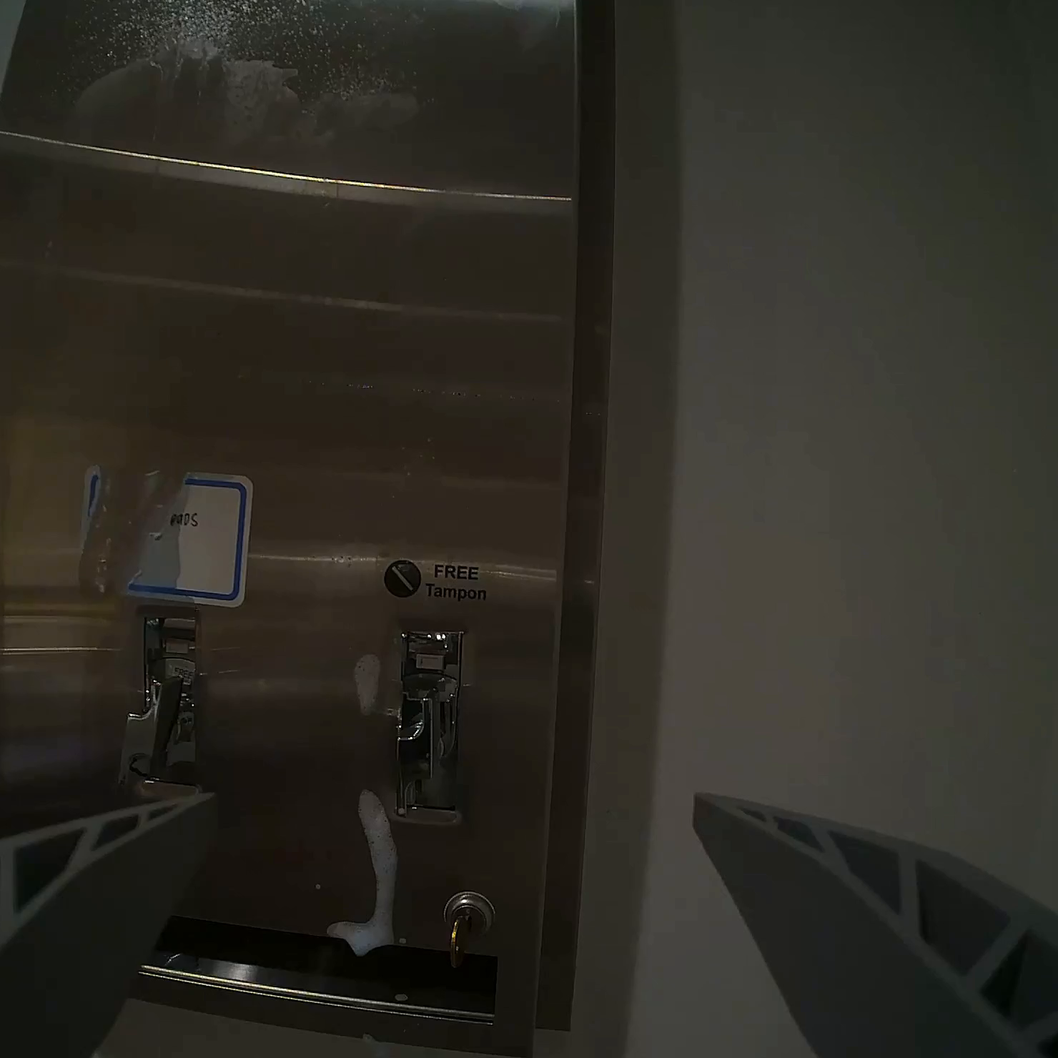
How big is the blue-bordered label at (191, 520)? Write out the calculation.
True size ≈ 5.8 cm
Edge pixels: (184, 602), (196, 475)
Size in pixels = √((196 − 184)² + (602 − 475)²) = 128 px
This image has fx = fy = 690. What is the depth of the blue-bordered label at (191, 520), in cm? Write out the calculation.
Depth = focal length × true size ÷ size in pixels = 690 × 5.8 ÷ 128 = 31.3 cm
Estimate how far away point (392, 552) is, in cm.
30.3
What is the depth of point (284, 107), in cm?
29.3
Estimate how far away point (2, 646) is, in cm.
32.8
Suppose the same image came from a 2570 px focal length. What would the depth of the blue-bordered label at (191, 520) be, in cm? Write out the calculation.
Depth = focal length × true size ÷ size in pixels = 2570 × 5.8 ÷ 128 = 116.5 cm
